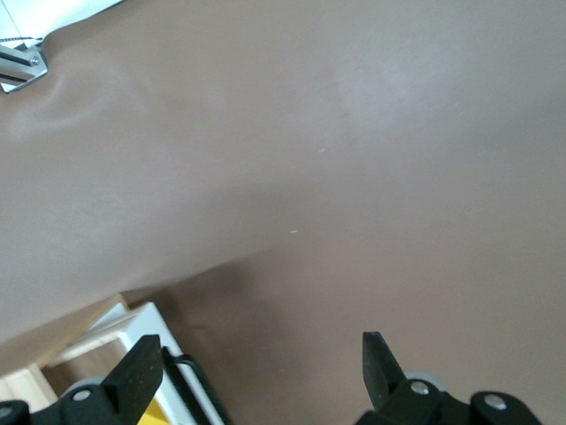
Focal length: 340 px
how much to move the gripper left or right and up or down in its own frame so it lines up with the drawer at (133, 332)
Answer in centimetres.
left: 16.8 cm, then down: 10.8 cm
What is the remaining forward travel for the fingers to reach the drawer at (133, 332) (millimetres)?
230 mm
